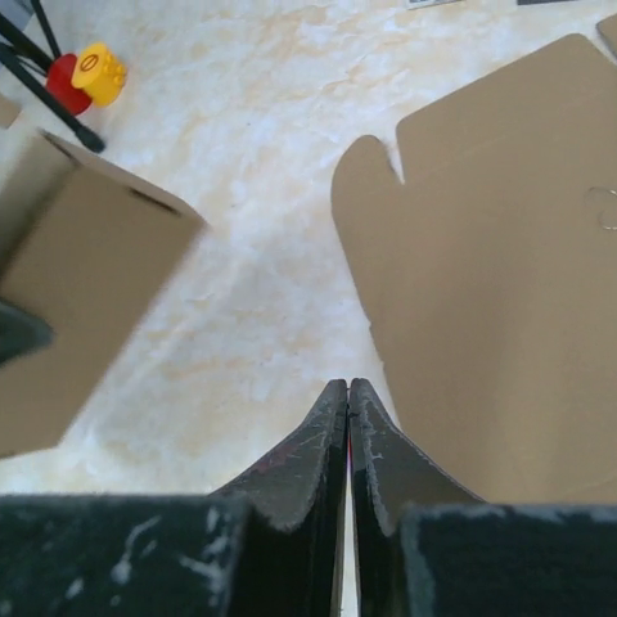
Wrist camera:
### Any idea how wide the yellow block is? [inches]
About 2.2 inches.

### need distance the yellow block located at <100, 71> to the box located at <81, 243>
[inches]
~15.6 inches

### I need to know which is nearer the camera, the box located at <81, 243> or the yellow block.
the box

